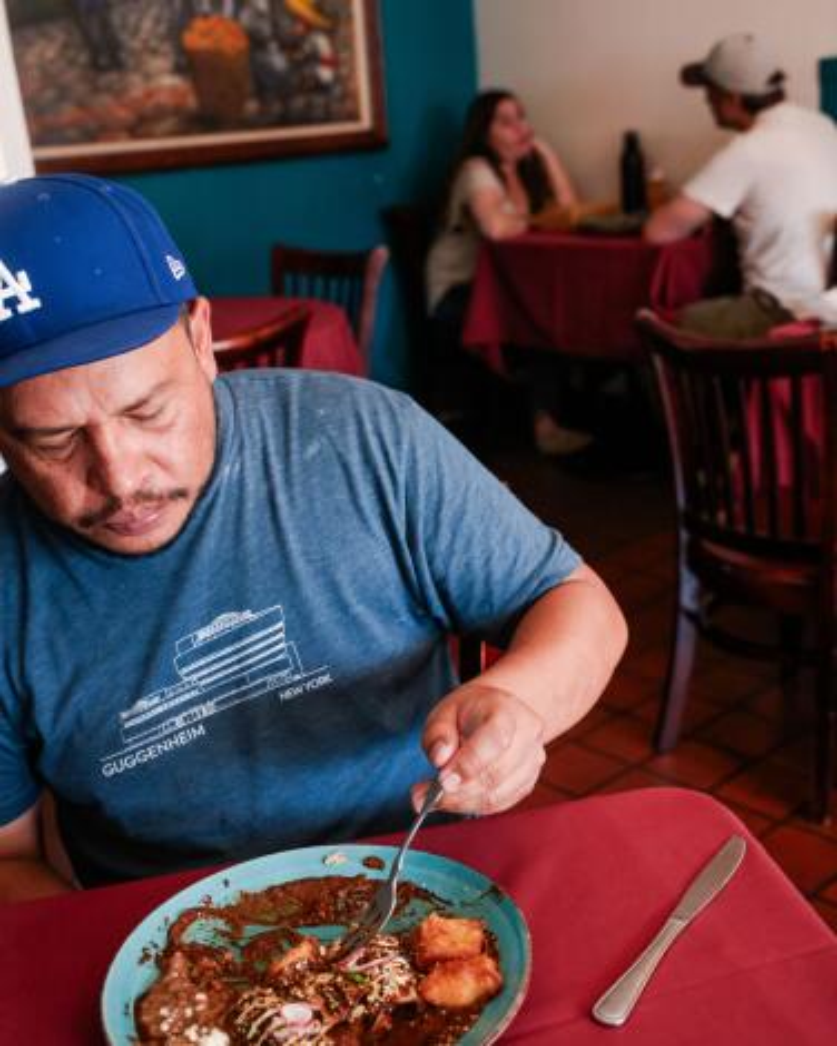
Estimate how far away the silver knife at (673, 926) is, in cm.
80.9
